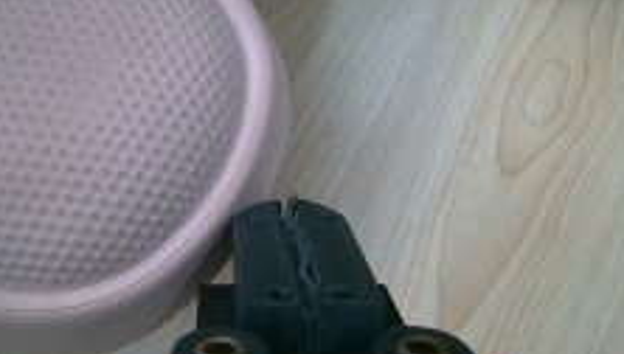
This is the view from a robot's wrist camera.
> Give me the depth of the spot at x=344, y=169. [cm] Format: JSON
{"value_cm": 21.4}
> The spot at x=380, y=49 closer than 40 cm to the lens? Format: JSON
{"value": true}
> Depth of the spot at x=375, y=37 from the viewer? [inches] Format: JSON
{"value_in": 9.1}
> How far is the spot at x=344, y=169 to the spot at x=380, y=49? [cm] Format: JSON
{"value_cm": 4.8}
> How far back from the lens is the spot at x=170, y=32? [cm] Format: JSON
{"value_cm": 12.3}
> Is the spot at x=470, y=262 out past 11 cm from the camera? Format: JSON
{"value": true}
